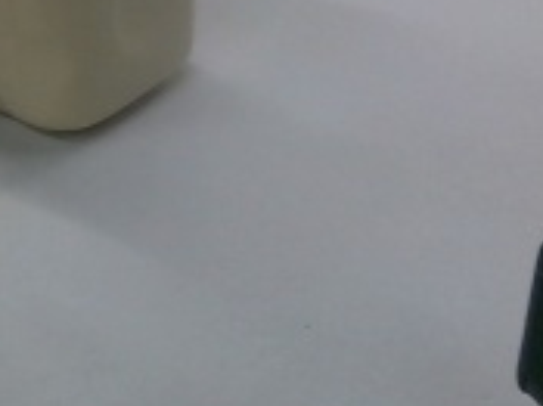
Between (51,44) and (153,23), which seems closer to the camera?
(51,44)

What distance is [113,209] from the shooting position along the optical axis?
20.5 cm

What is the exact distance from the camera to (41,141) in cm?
23.0

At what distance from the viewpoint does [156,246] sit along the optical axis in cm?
19.4

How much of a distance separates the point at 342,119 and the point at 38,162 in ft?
0.36

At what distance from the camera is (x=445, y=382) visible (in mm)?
166

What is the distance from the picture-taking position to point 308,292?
185mm

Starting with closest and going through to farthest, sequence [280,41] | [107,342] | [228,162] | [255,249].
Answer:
1. [107,342]
2. [255,249]
3. [228,162]
4. [280,41]

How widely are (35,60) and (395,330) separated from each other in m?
0.13

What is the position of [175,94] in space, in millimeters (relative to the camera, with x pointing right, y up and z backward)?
(-38, 42, -258)

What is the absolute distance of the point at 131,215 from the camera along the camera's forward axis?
0.20m

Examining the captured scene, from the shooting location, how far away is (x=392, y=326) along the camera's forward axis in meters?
0.18

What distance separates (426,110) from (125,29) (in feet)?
0.37

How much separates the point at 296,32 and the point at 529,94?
0.313 ft

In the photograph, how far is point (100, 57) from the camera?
0.21m

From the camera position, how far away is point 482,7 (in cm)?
32.3

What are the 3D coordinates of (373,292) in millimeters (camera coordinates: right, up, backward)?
(26, -24, -186)

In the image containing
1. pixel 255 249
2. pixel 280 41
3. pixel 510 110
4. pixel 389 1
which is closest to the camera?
pixel 255 249

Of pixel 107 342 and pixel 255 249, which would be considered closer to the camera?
pixel 107 342

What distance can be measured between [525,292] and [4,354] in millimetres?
137

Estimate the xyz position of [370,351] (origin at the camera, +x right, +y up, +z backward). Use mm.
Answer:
(23, -37, -171)

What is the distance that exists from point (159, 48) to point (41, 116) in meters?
0.05
